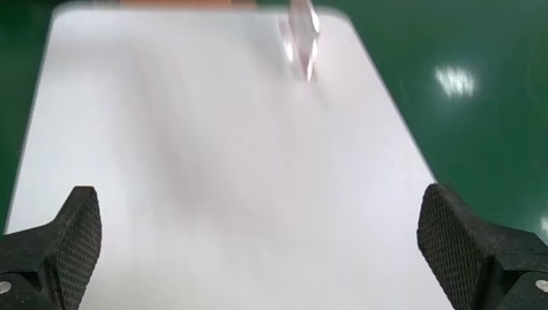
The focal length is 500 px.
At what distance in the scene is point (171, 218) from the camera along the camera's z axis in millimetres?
629

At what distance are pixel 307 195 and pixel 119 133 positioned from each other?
28.6 centimetres

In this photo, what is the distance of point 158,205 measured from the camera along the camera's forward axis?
64.0cm

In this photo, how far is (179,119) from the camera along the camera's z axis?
0.755 m

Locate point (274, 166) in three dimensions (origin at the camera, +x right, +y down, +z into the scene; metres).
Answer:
(-0.002, 0.017, 0.708)

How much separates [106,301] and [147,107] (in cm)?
32.4

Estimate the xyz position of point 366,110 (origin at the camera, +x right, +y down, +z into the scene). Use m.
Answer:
(0.143, -0.070, 0.813)

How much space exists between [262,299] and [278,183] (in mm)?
175

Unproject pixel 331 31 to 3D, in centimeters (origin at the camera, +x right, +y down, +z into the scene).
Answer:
(10.4, -22.7, 95.1)

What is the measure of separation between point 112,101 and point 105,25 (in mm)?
213

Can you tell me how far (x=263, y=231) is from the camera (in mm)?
632

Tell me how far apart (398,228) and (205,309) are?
273 millimetres

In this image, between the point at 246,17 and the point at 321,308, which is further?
the point at 246,17

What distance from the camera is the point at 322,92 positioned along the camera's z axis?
0.829 meters

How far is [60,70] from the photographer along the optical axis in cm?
79.6

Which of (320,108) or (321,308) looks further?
(320,108)

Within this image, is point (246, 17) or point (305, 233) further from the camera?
point (246, 17)

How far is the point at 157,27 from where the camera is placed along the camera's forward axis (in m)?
0.911

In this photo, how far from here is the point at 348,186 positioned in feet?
2.291

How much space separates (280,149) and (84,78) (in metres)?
0.338

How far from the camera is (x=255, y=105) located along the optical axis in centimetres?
79.0
